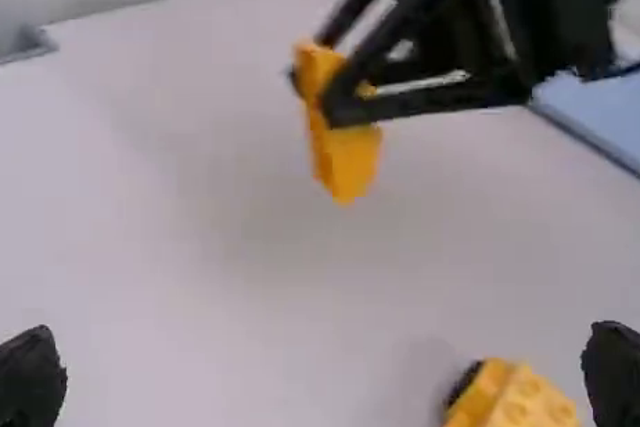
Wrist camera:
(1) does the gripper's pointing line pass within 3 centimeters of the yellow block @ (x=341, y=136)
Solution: Yes
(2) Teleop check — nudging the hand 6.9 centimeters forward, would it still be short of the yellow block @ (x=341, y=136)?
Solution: Yes
